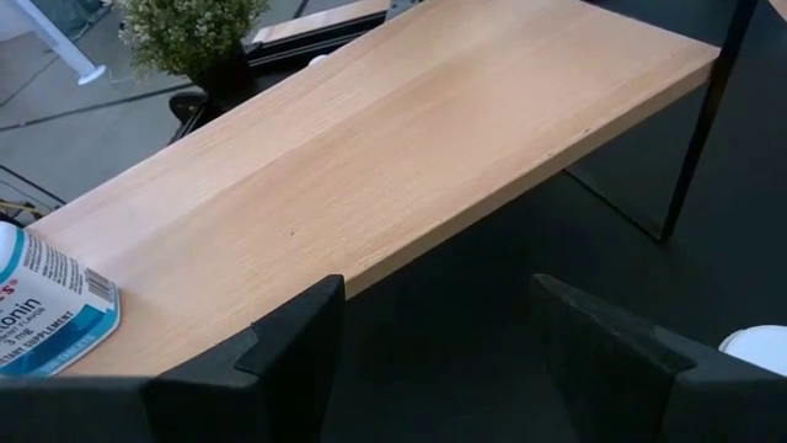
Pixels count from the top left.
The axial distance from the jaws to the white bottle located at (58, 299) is 0.05m.
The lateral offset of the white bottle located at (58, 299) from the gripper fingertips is 0.16m to the left.
